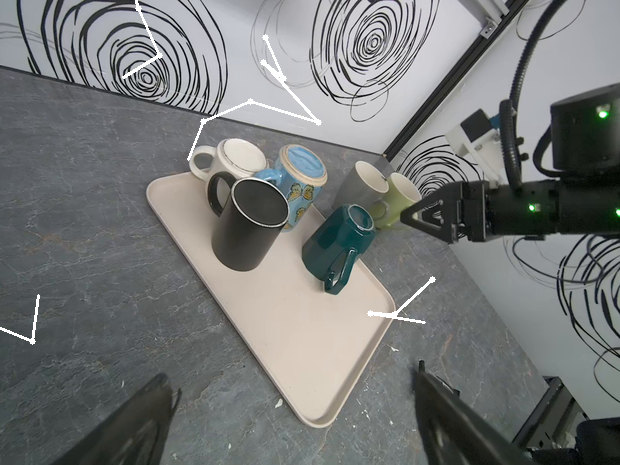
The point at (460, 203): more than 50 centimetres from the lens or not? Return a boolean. False
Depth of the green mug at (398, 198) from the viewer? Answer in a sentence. The depth is 55.5 centimetres.
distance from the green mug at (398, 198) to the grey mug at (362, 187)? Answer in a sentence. They're about 10.0 centimetres apart.
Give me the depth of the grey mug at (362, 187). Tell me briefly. Somewhere near 50.3 centimetres.
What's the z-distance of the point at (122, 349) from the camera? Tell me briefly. Roughly 24.7 centimetres.
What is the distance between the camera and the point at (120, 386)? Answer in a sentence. The camera is 23.1 centimetres from the point at (120, 386).
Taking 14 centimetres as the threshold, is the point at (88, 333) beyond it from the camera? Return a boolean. True
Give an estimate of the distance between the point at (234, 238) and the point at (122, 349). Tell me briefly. Approximately 15.6 centimetres.
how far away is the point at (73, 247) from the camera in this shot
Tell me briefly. About 27.5 centimetres from the camera.
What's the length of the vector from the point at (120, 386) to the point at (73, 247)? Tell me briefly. Roughly 15.4 centimetres in a straight line.
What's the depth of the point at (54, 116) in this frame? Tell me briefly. 35.6 centimetres or so.
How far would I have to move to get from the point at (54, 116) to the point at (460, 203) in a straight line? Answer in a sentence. It comes to 56.1 centimetres.
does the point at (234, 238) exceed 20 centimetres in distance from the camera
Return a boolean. True
